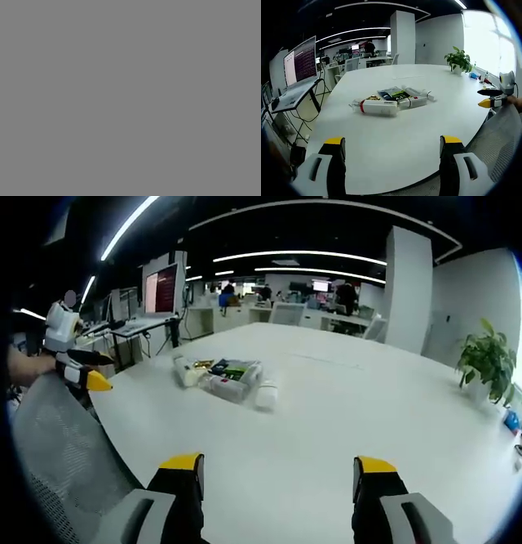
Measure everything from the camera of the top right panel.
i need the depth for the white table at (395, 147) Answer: The camera is 19.1 centimetres from the white table at (395, 147).
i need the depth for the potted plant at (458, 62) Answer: The camera is 73.4 centimetres from the potted plant at (458, 62).
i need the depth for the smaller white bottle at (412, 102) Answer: The camera is 32.0 centimetres from the smaller white bottle at (412, 102).
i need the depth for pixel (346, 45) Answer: The camera is 445.8 centimetres from pixel (346, 45).
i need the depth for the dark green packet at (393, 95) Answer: The camera is 40.6 centimetres from the dark green packet at (393, 95).
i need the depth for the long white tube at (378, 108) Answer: The camera is 28.4 centimetres from the long white tube at (378, 108).
